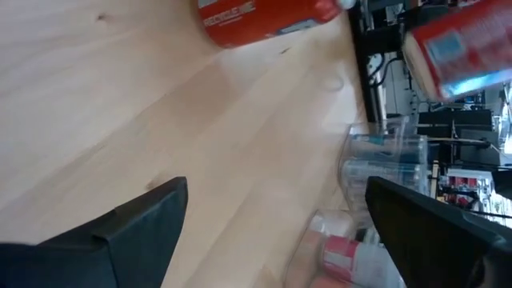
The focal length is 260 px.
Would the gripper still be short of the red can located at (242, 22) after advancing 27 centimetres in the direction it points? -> no
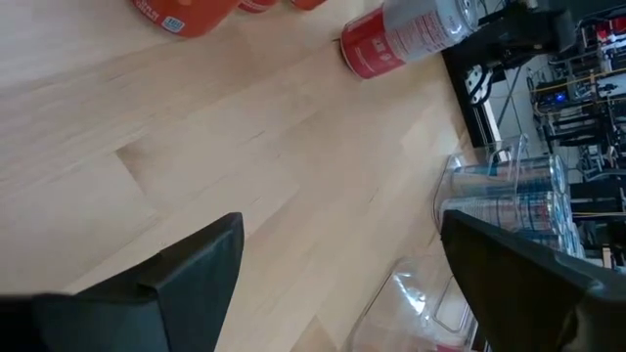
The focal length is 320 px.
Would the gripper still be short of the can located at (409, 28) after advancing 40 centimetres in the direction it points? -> no
